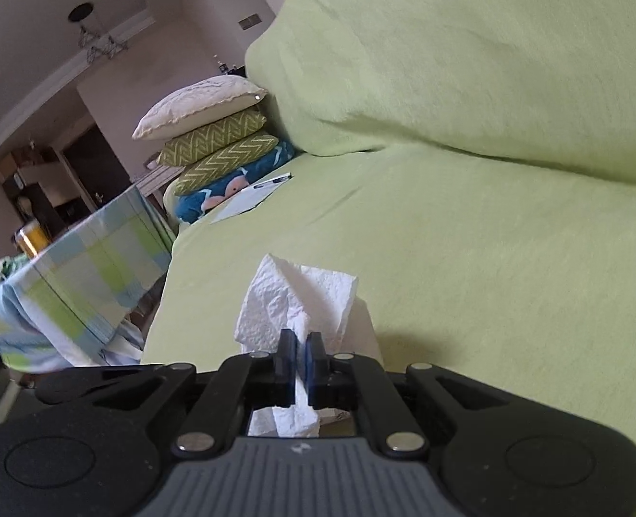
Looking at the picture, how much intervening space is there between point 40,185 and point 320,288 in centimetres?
532.5

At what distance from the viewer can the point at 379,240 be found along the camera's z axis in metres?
0.413

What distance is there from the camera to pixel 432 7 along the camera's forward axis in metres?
0.331

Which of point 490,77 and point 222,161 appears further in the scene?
point 222,161

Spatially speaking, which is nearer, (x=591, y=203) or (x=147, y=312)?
(x=591, y=203)

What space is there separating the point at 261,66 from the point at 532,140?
1021 mm

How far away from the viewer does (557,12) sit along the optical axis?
0.194 meters

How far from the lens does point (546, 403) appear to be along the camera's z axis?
15.6cm

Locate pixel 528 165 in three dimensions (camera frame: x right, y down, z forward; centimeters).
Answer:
(25.7, -11.2, 36.9)

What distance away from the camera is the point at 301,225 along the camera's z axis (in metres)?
0.594

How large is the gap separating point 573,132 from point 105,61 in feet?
15.953

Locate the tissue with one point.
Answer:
(295, 294)

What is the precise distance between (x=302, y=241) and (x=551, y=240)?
354 mm

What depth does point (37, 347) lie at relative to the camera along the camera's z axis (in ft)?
2.438

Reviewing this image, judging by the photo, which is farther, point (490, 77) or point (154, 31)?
point (154, 31)

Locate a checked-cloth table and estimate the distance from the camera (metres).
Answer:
(89, 270), 0.883 metres

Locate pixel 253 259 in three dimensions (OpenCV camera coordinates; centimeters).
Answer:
(-10.6, 0.1, 58.0)

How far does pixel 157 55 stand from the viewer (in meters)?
3.494

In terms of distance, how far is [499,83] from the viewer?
32.1 centimetres
